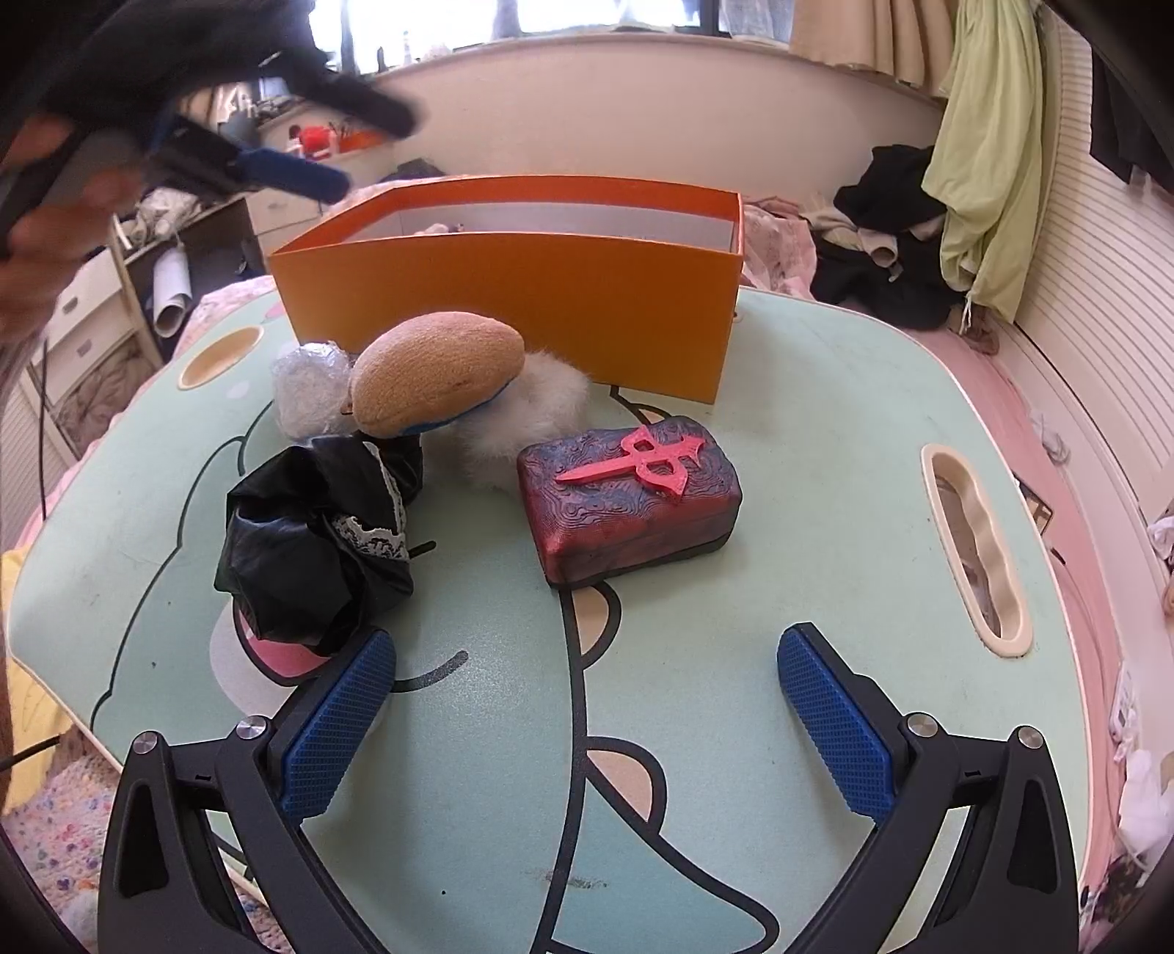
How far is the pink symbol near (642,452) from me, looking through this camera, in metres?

Approximately 0.131 m.

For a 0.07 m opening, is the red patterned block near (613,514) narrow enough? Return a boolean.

True

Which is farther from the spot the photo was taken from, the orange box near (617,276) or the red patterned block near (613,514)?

The orange box, by depth.

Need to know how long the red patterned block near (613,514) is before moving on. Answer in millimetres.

Around 61 mm, longest side.

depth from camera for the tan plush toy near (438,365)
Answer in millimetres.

119 mm, roughly.

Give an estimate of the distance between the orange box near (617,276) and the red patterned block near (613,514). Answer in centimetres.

Somewhere around 9.2 cm.

